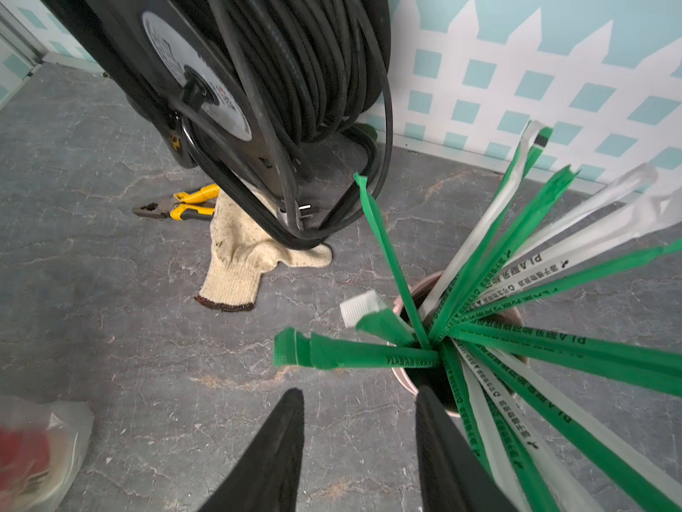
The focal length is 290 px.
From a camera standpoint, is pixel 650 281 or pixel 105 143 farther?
pixel 105 143

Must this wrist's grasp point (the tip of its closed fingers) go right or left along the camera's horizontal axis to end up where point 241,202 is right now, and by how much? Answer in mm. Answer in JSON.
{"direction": "left", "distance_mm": 106}

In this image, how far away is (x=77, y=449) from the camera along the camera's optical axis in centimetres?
29.4

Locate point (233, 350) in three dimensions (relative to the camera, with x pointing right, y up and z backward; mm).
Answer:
(-120, -99, -334)

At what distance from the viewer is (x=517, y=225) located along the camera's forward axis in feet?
0.540

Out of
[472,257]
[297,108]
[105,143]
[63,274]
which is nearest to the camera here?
[472,257]

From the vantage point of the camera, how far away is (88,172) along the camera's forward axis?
0.440 m

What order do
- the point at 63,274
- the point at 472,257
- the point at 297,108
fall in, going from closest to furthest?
1. the point at 472,257
2. the point at 297,108
3. the point at 63,274

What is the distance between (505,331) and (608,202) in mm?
102

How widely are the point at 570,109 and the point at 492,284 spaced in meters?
0.262

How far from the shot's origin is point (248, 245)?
367 mm

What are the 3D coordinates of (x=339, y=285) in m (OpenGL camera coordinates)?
(-0.001, -0.033, -0.348)

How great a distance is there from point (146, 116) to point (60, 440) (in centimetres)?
28.1

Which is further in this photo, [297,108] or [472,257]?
[297,108]

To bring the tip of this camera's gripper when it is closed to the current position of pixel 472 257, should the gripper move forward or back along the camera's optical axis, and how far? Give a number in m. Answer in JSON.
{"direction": "forward", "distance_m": 0.095}

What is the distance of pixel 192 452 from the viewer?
30.4 centimetres

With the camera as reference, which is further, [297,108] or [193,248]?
[193,248]

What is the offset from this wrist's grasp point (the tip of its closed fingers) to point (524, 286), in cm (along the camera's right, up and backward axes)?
(11.7, 2.9, -9.0)

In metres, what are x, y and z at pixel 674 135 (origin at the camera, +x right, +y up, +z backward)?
(0.373, 0.126, -0.292)

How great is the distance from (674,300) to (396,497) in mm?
367

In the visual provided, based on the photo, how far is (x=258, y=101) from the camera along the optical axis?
0.540 ft

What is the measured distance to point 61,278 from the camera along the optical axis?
385mm

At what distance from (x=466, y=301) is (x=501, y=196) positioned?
78 millimetres

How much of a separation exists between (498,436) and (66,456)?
0.370 meters

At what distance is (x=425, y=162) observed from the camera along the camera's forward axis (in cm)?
39.3

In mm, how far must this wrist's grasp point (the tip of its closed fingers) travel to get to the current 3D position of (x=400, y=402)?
229

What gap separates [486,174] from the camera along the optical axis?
1.247 ft
